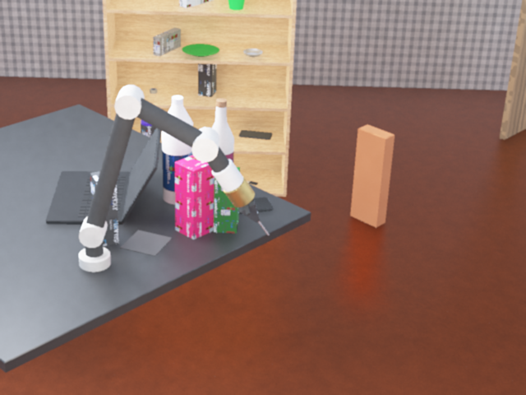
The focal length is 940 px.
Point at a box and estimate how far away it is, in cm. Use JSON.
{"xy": [194, 197], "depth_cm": 246.5}
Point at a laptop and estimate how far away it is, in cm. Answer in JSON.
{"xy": [78, 188], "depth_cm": 273.7}
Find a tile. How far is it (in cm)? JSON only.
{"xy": [146, 243], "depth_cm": 249.4}
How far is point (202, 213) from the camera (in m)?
2.512
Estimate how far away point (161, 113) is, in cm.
217.1
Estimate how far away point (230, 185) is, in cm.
223.0
